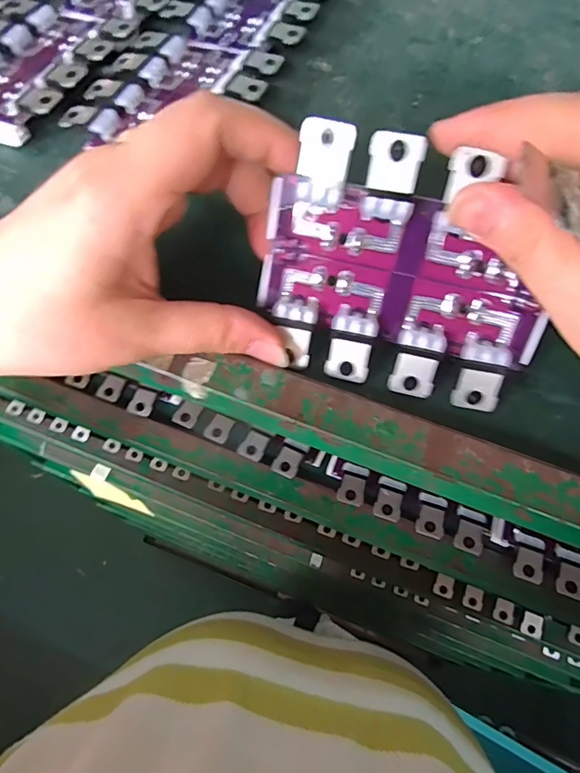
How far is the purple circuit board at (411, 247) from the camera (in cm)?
17.6
